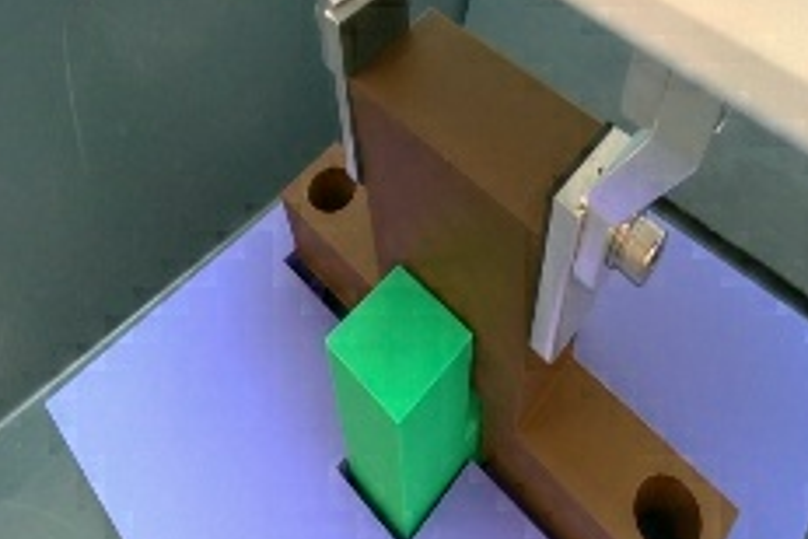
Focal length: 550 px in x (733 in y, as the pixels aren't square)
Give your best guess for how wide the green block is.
4.2cm.

